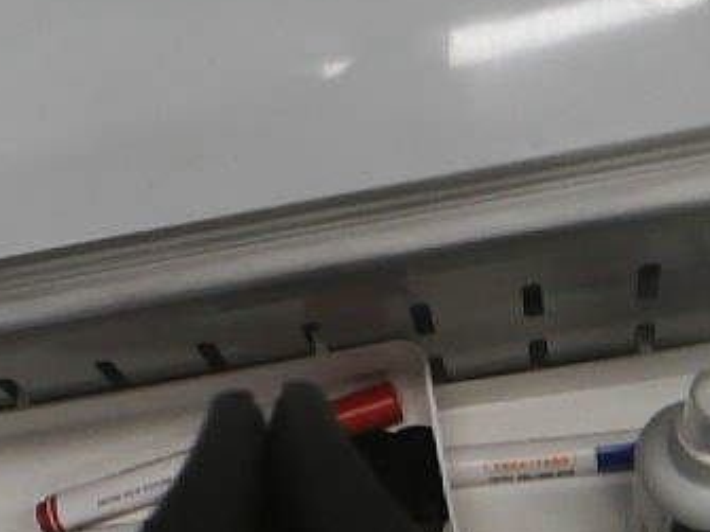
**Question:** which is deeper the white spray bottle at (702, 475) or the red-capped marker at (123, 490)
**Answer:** It's the red-capped marker.

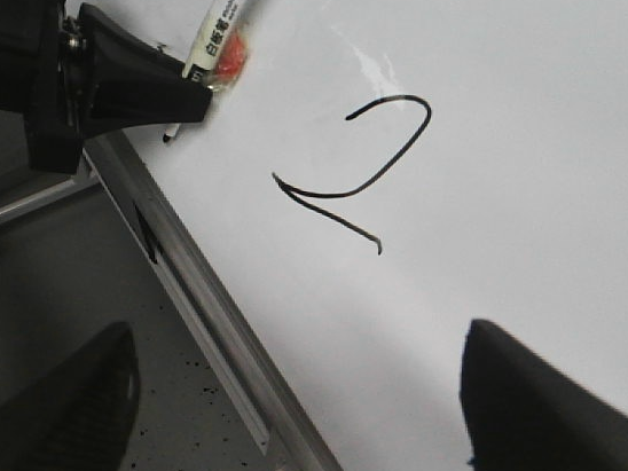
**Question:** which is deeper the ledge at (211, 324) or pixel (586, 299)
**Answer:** It's the ledge at (211, 324).

